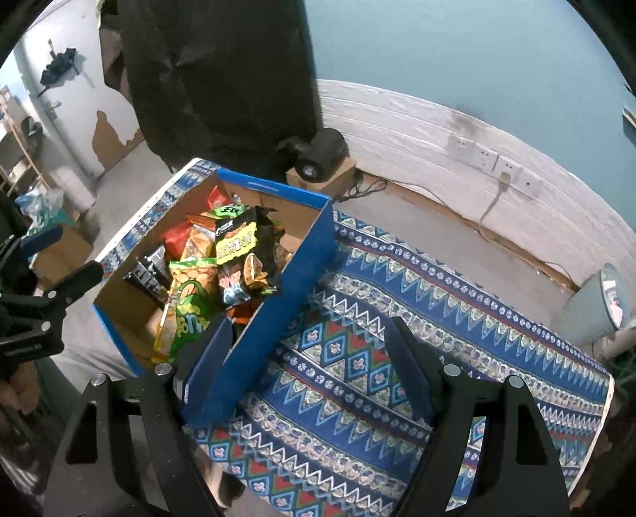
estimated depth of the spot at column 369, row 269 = 33.7 cm
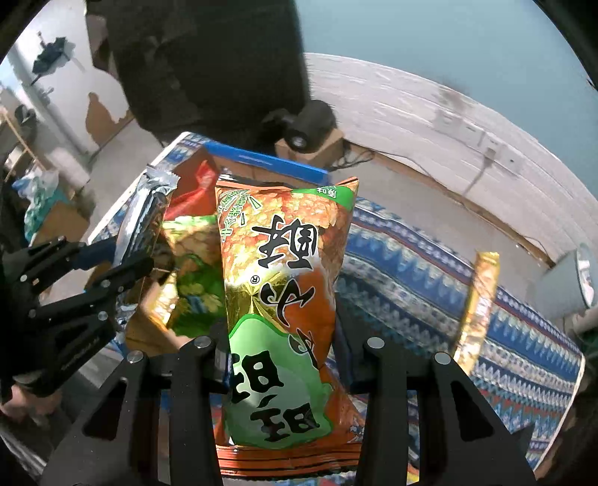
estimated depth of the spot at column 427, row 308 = 25.9 cm
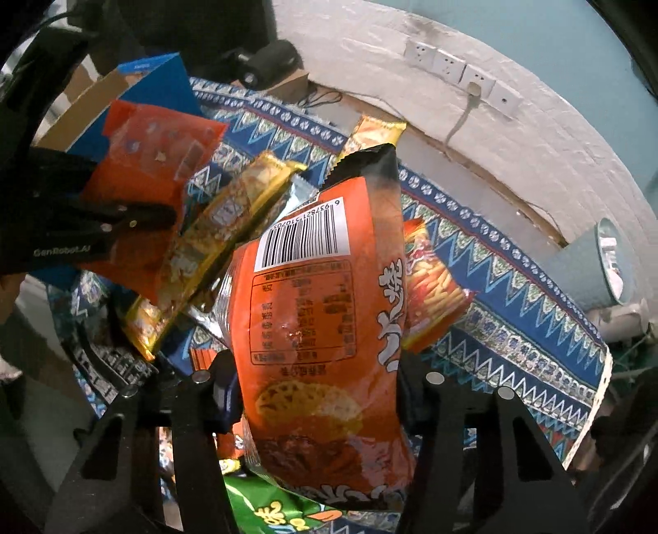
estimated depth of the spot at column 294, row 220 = 9.5 cm
